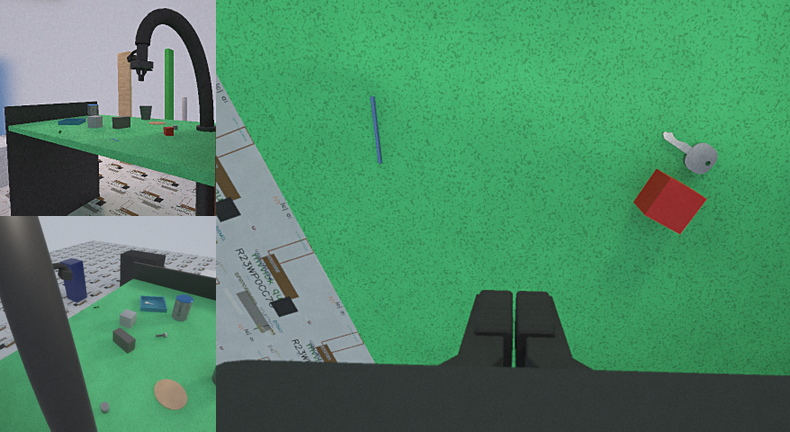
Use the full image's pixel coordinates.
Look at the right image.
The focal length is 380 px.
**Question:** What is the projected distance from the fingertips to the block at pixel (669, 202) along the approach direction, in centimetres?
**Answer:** approx. 18.7 centimetres

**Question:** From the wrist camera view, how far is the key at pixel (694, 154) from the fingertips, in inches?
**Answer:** approx. 10.2 inches

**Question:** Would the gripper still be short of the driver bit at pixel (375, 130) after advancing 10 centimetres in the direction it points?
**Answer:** yes

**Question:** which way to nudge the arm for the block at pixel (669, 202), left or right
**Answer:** right

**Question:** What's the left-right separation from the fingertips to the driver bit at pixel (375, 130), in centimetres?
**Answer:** 10.8 centimetres to the left

